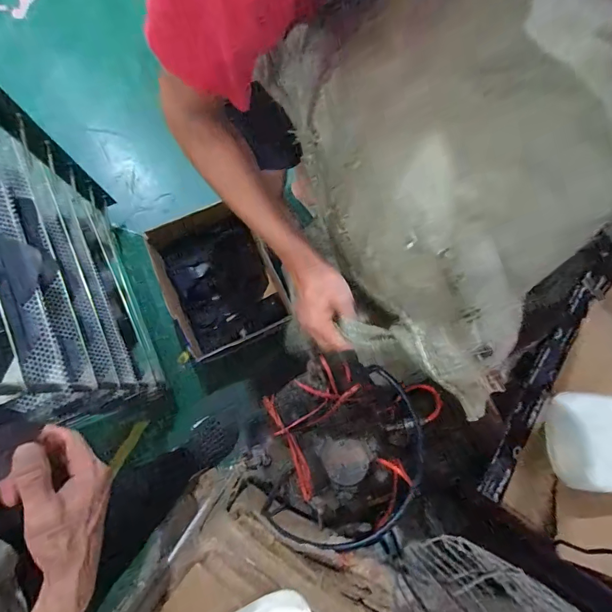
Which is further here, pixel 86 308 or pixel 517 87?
pixel 86 308

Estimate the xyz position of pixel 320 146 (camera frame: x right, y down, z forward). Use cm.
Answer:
(2.1, -22.7, 53.9)

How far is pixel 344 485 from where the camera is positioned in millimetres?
666

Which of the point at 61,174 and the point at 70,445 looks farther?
the point at 61,174

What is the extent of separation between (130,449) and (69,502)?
0.974 meters

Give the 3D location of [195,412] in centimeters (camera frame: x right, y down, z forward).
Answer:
(-37.0, 35.9, 127.3)

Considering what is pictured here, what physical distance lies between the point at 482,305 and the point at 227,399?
103.9cm

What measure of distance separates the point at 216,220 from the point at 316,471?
0.850 m

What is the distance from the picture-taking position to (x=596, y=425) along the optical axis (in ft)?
2.216

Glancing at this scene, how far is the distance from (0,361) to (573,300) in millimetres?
1097

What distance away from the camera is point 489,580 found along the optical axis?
1.937 feet

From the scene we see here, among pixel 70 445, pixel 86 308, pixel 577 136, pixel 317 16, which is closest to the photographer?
pixel 70 445

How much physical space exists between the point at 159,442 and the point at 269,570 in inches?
31.92

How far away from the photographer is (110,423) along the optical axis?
122.5 centimetres

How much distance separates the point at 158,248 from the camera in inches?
50.08

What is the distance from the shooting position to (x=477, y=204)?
1.296 feet

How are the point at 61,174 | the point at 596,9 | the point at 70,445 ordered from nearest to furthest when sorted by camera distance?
the point at 70,445
the point at 596,9
the point at 61,174

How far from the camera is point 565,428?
26.54 inches

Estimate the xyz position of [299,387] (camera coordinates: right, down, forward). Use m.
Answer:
(-0.016, 0.195, 0.907)

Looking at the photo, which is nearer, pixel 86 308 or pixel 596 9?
pixel 596 9

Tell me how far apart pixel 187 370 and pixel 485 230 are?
1.139 meters

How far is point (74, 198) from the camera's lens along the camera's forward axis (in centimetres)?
113.4

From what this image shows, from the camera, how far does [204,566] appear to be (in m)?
0.530
